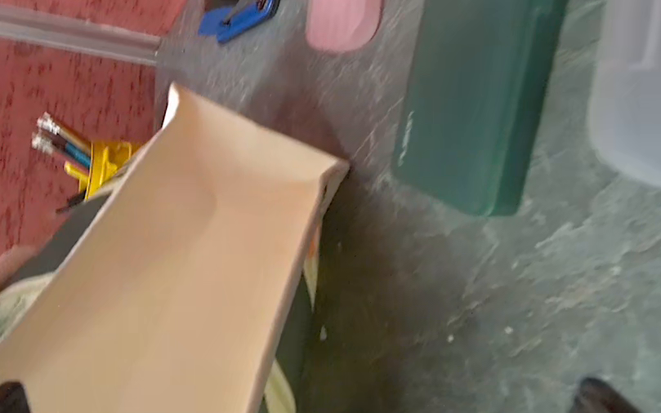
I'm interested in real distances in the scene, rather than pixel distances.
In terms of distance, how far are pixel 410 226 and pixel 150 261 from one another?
0.495 ft

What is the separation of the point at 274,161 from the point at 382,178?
74mm

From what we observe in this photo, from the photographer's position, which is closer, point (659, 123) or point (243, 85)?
point (659, 123)

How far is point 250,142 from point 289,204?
50 mm

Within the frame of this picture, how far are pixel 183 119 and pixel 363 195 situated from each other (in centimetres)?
13.1

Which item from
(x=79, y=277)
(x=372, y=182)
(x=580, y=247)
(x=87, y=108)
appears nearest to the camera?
(x=580, y=247)

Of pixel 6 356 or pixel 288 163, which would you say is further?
pixel 288 163

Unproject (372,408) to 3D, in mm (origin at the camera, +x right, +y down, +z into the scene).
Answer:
(23, 109, 357)

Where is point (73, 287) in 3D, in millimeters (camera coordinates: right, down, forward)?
(-133, 37, 284)

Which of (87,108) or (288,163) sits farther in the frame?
(87,108)

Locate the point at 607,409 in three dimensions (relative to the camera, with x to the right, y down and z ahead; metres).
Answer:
(0.042, 0.028, 0.095)

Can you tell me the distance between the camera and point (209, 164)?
365 millimetres

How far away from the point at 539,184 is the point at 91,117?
0.830 metres

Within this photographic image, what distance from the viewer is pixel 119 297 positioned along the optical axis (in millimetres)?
297

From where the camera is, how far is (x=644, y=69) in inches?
7.75

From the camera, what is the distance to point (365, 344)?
365mm

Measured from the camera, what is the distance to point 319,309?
0.417 metres

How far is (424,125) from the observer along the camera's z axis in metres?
0.286

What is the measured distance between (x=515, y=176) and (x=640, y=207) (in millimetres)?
52

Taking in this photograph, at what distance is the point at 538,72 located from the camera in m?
0.246

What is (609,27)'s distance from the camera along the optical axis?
0.674 ft

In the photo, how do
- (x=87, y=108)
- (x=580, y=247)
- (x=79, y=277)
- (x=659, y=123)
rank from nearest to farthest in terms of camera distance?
(x=659, y=123) → (x=580, y=247) → (x=79, y=277) → (x=87, y=108)

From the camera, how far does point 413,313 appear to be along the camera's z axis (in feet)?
1.080
